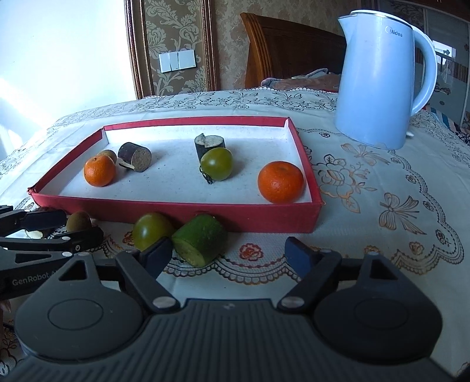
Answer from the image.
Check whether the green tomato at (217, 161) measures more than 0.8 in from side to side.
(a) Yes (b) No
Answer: a
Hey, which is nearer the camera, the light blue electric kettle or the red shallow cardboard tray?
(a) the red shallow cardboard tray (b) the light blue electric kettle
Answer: a
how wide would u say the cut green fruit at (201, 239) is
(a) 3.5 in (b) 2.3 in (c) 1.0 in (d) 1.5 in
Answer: d
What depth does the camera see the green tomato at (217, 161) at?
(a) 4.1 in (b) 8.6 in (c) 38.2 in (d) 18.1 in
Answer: b
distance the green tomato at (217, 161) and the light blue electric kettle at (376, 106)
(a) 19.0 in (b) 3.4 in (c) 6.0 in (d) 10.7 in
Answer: d
